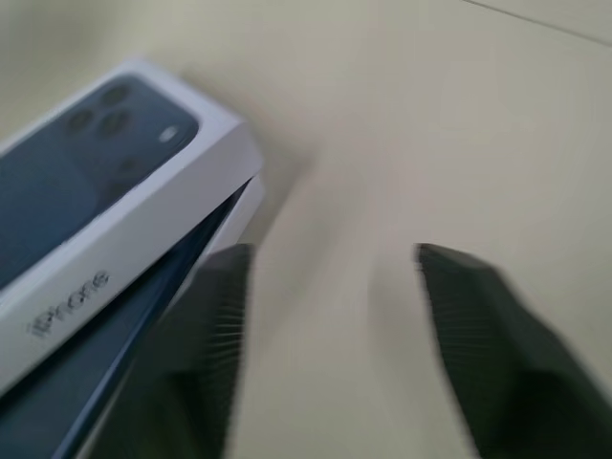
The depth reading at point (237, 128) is 13.6 cm.
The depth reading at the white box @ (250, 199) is 15.9 cm.
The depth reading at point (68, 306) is 11.7 cm.
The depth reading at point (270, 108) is 19.0 cm.
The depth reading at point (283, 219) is 16.4 cm.
